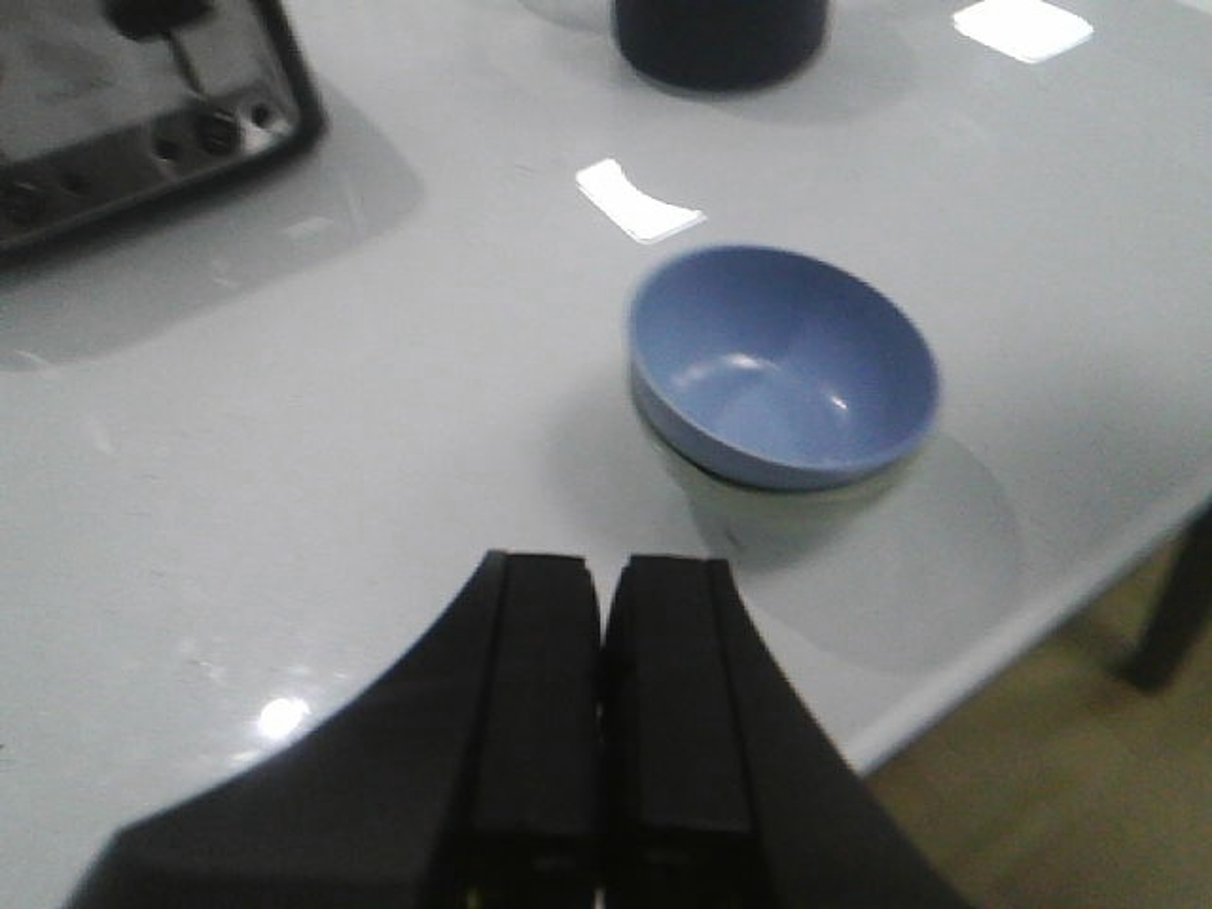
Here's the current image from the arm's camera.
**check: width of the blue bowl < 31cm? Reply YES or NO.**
YES.

